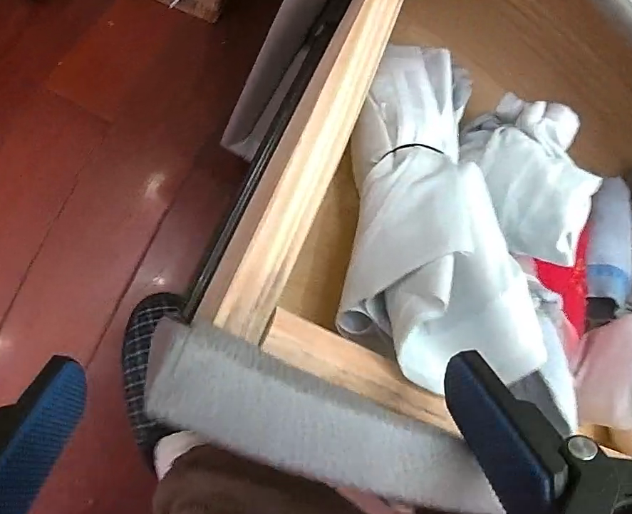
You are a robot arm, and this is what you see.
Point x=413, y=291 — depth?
Approximately 0.137 m
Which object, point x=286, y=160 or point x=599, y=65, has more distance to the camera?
Point x=599, y=65
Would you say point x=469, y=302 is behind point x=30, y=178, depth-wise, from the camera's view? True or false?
False
